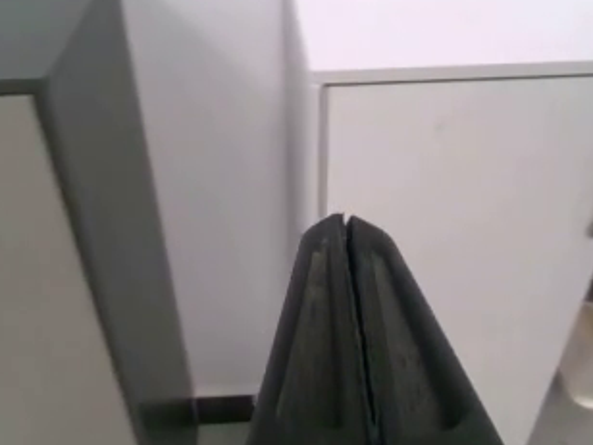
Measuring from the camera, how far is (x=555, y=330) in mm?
585

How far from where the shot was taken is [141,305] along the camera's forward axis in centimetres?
66.6

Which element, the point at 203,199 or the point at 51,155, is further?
the point at 203,199

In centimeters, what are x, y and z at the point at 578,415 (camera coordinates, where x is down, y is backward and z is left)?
(27.6, -90.3, -40.4)

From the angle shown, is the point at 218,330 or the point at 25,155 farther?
the point at 218,330

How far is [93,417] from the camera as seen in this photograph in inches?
24.47

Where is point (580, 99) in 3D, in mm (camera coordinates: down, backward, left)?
(-82, -438, -191)

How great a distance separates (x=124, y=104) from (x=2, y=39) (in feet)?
0.558

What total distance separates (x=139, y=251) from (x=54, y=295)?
0.157 metres

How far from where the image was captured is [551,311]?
1.866 feet

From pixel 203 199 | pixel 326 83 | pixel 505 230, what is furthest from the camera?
pixel 203 199

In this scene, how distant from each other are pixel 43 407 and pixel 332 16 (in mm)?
444

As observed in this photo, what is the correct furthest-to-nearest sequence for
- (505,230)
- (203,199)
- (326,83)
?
(203,199) > (505,230) > (326,83)

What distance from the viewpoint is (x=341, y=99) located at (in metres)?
0.423

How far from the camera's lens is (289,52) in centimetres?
60.8

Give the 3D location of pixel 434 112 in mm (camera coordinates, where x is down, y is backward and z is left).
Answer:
(-73, -435, -92)

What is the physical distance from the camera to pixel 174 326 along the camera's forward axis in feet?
2.826

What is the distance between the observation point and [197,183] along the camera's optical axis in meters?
0.781

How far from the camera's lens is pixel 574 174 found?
0.476m

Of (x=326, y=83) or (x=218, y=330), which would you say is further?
(x=218, y=330)

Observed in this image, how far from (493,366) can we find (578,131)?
0.842 ft

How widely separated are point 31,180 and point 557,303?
44.1 centimetres

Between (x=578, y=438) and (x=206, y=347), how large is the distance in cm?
55.1
